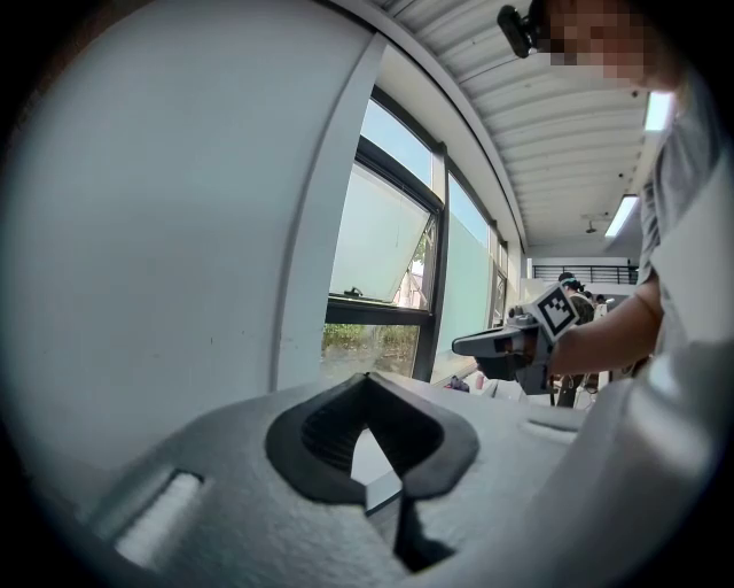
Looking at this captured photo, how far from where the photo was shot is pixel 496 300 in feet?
7.789

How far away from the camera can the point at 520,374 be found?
205 mm

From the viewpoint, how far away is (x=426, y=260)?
1216mm

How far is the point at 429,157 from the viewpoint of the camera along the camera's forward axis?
49.68 inches

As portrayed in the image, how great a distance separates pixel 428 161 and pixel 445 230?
27.80 inches

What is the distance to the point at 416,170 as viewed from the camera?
1.173 m

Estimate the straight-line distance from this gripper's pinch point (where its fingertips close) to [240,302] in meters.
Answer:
0.295

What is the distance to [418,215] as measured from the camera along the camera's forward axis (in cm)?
118.9

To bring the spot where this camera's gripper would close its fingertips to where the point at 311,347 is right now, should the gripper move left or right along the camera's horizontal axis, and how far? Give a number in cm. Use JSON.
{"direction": "left", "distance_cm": 12.8}

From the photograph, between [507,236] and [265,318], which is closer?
[265,318]

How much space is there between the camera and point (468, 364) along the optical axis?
1.933 metres

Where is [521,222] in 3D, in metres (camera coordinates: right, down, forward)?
(2.535, -1.152, 2.170)

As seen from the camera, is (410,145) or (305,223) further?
(410,145)

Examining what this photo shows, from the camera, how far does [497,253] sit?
2.395 metres

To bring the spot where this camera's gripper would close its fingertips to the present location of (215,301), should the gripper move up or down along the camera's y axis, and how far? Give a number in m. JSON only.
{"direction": "up", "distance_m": 0.037}

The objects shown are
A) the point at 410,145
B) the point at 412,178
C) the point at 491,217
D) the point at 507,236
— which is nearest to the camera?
the point at 412,178

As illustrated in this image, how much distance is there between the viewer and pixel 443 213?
115.5cm

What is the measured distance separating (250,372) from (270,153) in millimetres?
454

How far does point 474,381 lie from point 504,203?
87.53 inches

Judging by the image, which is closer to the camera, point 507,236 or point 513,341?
point 513,341

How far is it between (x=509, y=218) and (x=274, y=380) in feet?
10.452

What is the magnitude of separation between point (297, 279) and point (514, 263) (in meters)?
3.703

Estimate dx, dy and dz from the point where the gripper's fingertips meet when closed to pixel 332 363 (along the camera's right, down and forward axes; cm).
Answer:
(-19.4, 32.6, 76.0)

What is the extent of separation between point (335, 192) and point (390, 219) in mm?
791

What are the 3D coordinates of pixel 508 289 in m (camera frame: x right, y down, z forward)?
(2.616, -0.041, 2.677)

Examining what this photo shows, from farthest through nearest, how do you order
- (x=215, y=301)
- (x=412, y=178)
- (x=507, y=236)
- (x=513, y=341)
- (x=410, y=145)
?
1. (x=507, y=236)
2. (x=410, y=145)
3. (x=412, y=178)
4. (x=215, y=301)
5. (x=513, y=341)

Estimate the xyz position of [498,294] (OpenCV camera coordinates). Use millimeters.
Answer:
(2264, 41, 2568)
